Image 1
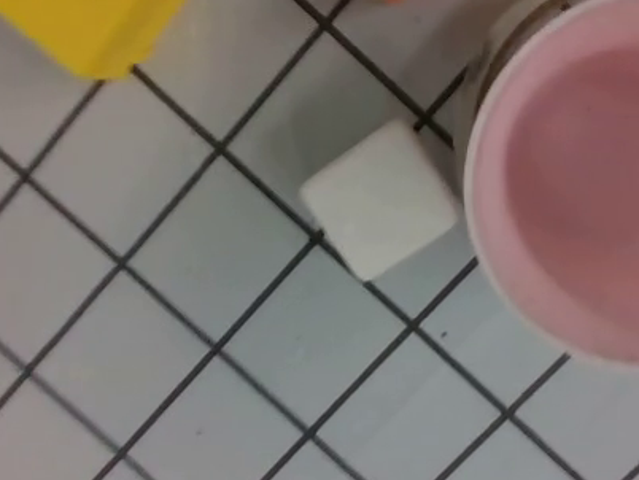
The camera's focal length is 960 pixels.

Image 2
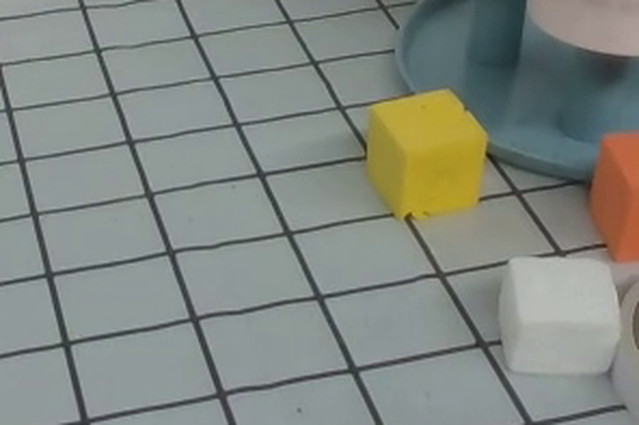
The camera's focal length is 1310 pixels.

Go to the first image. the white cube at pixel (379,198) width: 35 mm
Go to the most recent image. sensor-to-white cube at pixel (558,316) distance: 436 mm
